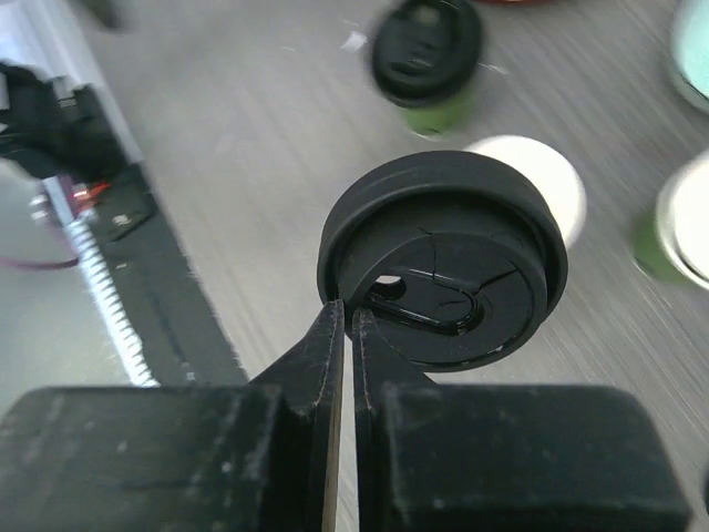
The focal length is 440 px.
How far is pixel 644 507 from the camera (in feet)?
0.097

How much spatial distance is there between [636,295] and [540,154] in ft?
0.550

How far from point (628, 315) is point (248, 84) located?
1.449 ft

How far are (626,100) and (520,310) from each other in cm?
33.3

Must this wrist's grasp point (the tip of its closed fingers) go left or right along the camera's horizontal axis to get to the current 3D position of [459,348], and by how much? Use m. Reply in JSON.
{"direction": "right", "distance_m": 0.041}

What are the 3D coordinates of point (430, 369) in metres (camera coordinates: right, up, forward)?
(0.030, -0.041, 0.173)

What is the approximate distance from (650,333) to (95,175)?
585 mm

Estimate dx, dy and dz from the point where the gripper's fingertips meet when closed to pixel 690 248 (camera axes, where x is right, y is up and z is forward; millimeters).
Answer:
(195, 28, 97)

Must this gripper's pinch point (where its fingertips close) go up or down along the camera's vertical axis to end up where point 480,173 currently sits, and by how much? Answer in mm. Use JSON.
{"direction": "up", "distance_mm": 46}

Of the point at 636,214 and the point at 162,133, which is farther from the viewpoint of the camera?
the point at 162,133

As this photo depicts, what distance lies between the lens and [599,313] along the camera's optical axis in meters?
0.369

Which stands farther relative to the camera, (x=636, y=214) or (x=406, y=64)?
(x=636, y=214)

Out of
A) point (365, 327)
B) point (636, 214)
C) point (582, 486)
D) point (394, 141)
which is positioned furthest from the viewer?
point (394, 141)

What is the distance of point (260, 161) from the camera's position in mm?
469

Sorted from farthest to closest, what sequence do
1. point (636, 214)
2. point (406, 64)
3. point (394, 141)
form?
point (394, 141) → point (636, 214) → point (406, 64)

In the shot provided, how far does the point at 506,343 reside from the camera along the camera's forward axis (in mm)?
159

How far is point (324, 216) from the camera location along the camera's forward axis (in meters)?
0.444

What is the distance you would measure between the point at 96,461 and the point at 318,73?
18.89 inches

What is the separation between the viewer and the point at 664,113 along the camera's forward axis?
14.49 inches

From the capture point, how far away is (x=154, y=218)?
497 millimetres

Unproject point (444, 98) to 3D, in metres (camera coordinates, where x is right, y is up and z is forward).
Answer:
(0.064, 0.121, 0.313)

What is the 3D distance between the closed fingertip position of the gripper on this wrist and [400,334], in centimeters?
2.3

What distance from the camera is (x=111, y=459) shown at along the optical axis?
0.031 meters

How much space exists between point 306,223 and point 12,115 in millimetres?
280

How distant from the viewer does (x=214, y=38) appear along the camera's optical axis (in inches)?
19.58

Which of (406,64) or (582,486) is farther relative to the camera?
(406,64)

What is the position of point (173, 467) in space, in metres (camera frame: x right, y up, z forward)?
(-0.013, -0.014, 0.031)
